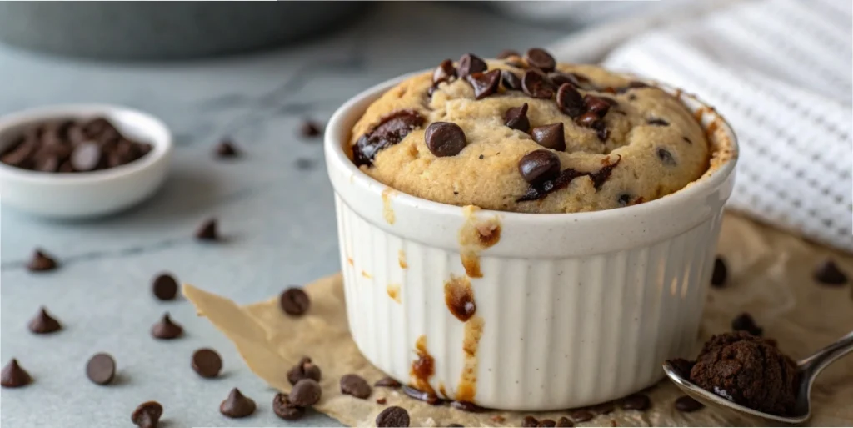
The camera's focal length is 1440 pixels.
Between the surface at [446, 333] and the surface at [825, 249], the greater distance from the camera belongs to the surface at [825, 249].
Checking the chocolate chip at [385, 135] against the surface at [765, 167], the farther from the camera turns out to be the surface at [765, 167].
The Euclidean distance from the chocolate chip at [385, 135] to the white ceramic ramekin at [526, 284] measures 49 mm.
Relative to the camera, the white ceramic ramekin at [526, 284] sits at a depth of 313 mm.
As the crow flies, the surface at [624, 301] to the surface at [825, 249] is 107 mm.
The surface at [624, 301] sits 320 mm from the camera.
